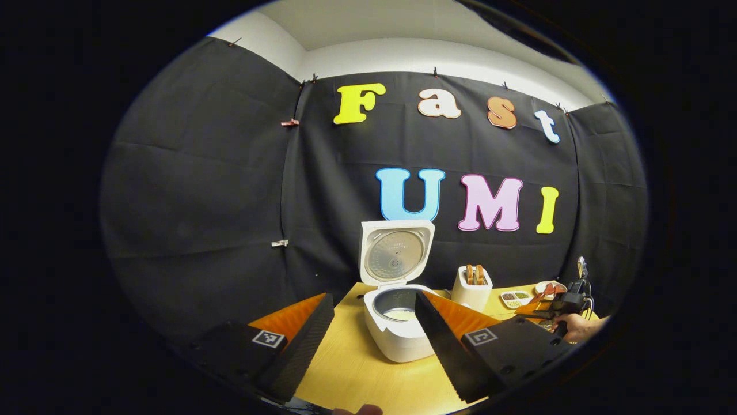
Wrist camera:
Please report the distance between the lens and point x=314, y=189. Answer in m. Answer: 0.943 m, roughly.
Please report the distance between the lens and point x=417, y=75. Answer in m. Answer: 0.812 m, roughly.
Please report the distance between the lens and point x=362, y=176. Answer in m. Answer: 0.913 m, roughly.
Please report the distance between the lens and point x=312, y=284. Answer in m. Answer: 0.965 m, roughly.
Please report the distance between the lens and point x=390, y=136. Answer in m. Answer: 0.872 m, roughly.
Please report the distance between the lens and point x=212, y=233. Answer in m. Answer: 0.514 m, roughly.
